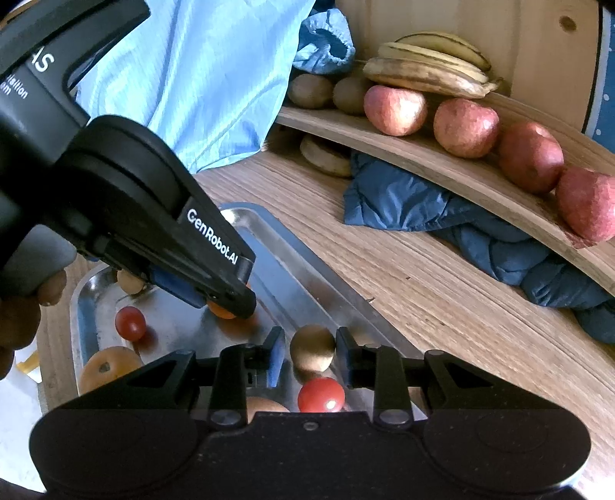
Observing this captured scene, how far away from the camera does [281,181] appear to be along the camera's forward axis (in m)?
0.34

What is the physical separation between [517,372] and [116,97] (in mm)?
507

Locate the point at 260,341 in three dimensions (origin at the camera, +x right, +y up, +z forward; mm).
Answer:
(-35, -53, 191)

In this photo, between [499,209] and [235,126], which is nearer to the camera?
[499,209]

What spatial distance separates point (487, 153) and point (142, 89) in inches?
16.14

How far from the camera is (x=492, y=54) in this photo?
19.9cm

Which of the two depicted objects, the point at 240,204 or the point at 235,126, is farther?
the point at 235,126

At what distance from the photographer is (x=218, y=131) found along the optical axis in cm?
32.0

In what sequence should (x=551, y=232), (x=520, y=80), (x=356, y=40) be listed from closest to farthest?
(x=551, y=232)
(x=520, y=80)
(x=356, y=40)

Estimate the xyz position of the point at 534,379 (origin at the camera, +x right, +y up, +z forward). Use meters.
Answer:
(0.169, -0.086, 0.153)

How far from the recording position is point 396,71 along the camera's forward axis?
0.22 m

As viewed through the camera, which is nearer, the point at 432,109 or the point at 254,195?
the point at 432,109

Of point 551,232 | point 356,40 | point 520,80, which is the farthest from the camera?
point 356,40

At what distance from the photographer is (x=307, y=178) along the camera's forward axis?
0.35 m

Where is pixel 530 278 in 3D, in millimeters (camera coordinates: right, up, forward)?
(197, -12, 199)

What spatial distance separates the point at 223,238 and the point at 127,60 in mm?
317

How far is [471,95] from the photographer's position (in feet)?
0.66

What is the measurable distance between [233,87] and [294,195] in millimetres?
166

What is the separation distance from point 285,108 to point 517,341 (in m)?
0.39

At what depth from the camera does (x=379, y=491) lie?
35 millimetres

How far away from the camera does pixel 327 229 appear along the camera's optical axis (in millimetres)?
275

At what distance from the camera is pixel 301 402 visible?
0.469ft

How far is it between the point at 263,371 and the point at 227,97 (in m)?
0.34
